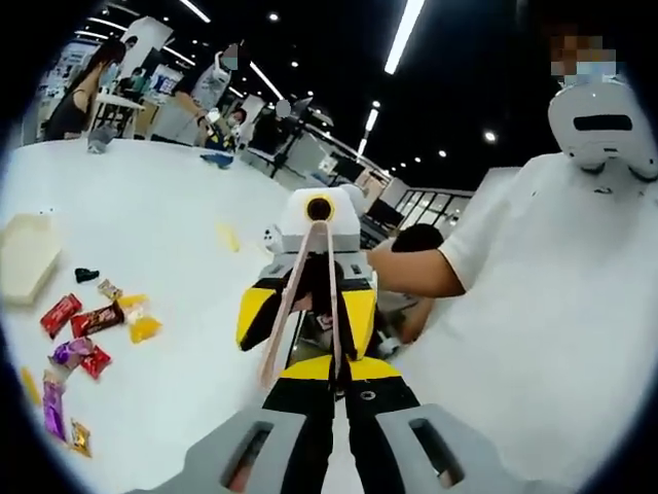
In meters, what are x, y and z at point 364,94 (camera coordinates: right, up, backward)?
(0.557, 2.990, -3.293)

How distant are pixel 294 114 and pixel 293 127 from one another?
164 millimetres

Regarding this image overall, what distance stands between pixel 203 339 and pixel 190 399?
106 millimetres

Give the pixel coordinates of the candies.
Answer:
[87, 329]

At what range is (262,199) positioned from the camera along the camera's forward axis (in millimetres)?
1042

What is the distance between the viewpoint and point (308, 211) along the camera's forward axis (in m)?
0.201

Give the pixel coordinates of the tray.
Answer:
(23, 262)

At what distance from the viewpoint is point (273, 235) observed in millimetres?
659

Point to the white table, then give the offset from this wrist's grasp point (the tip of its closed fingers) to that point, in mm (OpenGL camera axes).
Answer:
[175, 237], offset (-364, 87, -278)

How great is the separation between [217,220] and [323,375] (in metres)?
0.630

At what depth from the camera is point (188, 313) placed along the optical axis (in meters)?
0.286

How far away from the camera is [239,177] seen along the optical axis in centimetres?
113.1

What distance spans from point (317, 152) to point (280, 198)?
463.1cm

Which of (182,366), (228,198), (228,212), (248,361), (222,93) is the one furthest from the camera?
(222,93)

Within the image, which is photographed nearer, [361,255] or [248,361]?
[361,255]

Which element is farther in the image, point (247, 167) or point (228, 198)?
point (247, 167)

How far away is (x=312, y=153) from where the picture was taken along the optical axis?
5303 millimetres

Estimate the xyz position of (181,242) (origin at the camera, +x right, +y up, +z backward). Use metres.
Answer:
(-0.347, 0.024, -0.405)

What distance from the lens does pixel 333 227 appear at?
0.204 metres

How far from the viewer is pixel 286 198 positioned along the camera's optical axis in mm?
1366
